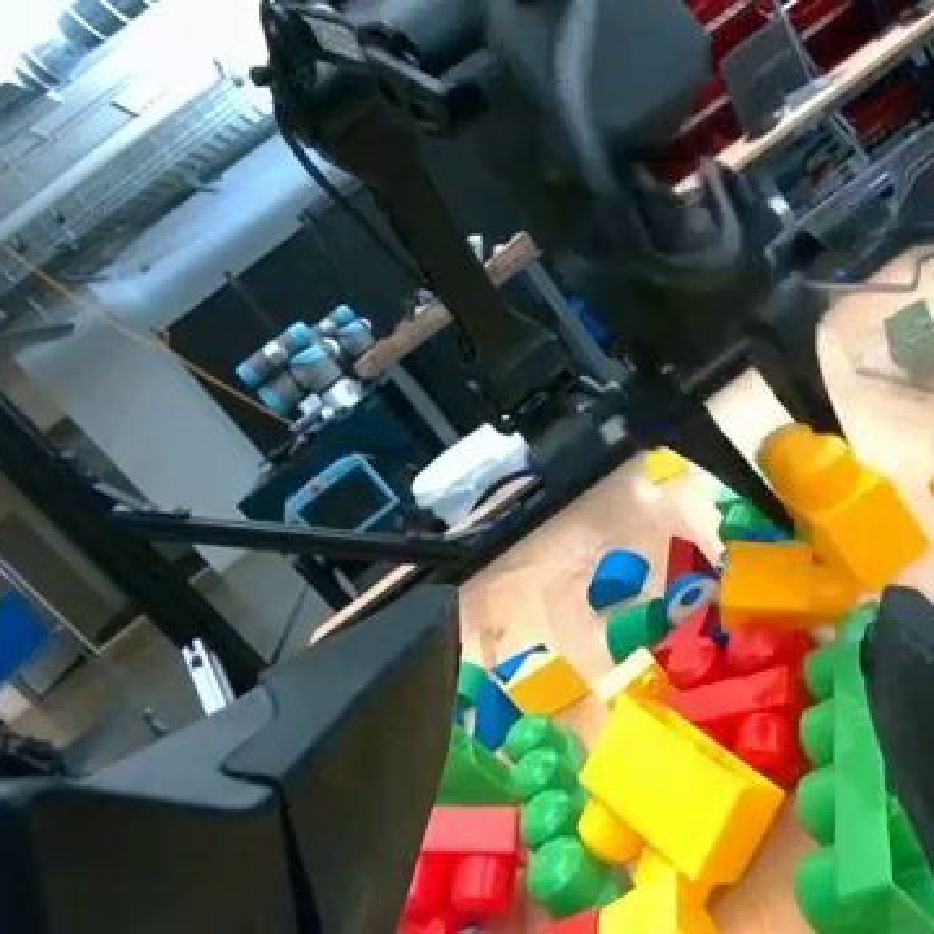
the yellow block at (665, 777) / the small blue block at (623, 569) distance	24.7 centimeters.
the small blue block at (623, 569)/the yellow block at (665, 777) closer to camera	The yellow block.
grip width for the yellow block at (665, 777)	4.2 centimeters.
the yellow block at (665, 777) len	7.2 centimeters.
